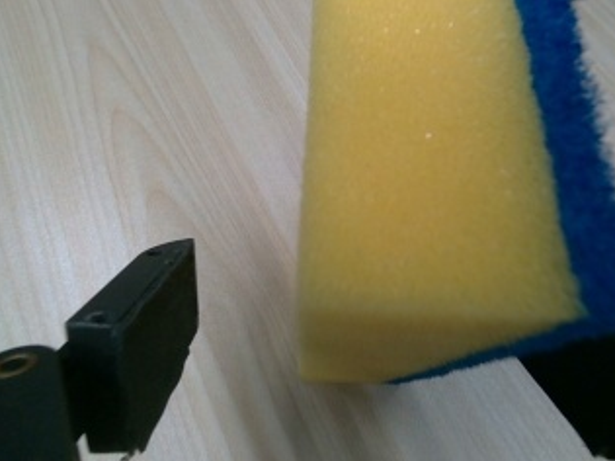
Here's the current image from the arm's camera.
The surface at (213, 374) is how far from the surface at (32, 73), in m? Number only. 0.153
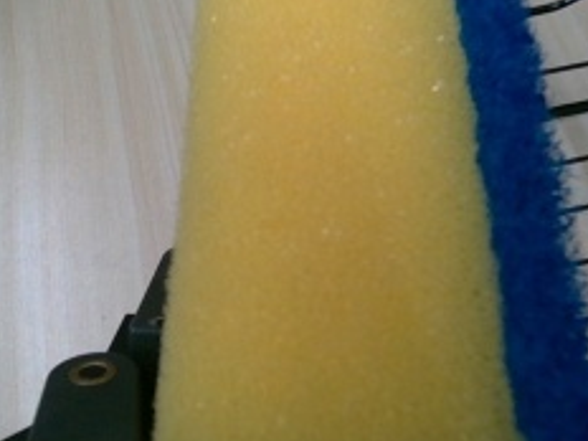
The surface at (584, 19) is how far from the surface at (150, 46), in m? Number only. 0.196
